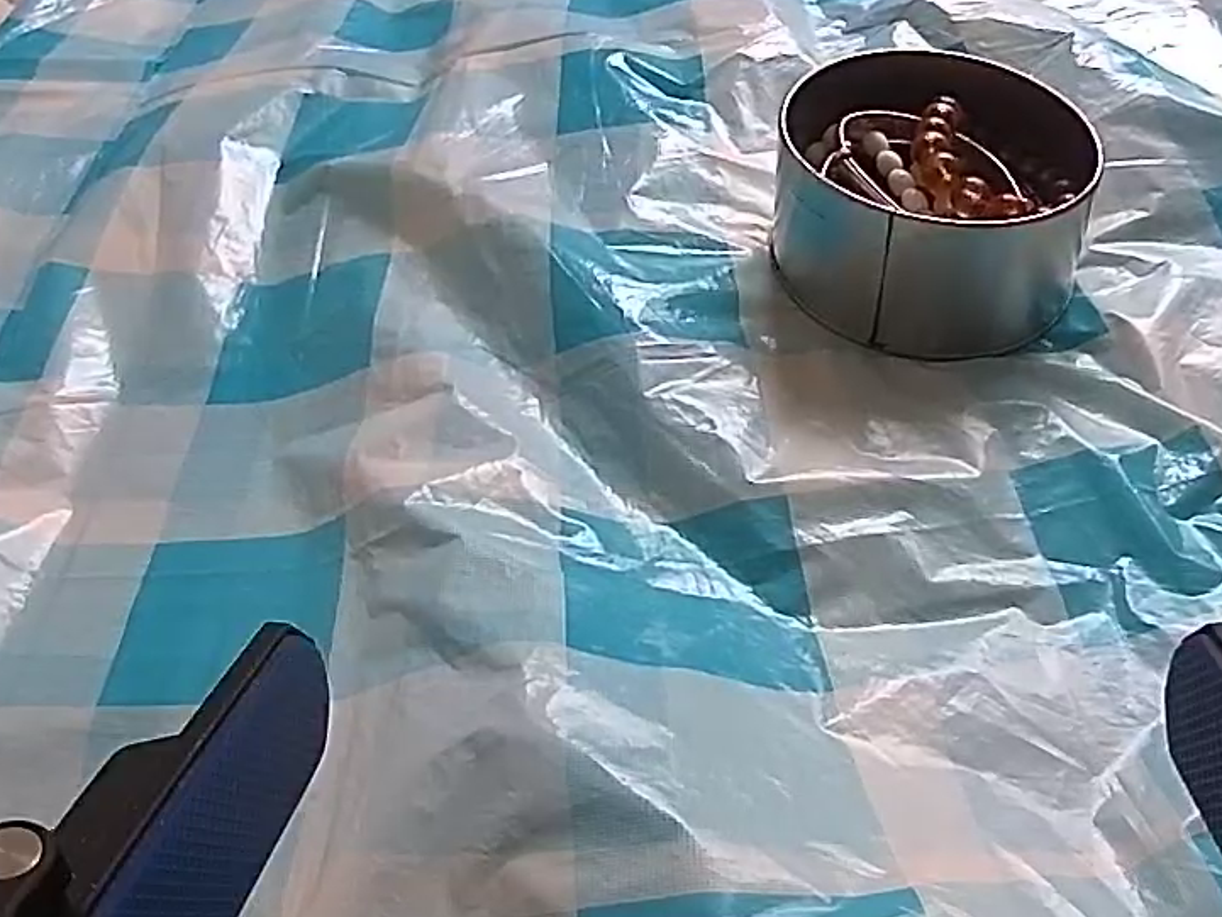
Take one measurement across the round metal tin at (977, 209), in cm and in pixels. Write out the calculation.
Physical span ≈ 9.0 cm
Edge pixels: (774, 195), (1089, 217)
Apparent span = sqrt((1089 - 774)^2 + (217 - 195)^2) = 316 px
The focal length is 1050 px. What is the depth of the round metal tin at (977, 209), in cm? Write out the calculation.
Distance = focal length * physical span / apparent span = 1050 * 9.0 / 316 = 29.9 cm
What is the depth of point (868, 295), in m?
0.293
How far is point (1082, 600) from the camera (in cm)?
22.5
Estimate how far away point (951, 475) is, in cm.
25.5
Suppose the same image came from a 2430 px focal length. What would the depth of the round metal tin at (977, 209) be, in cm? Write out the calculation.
Distance = focal length * physical span / apparent span = 2430 * 9.0 / 316 = 69.2 cm
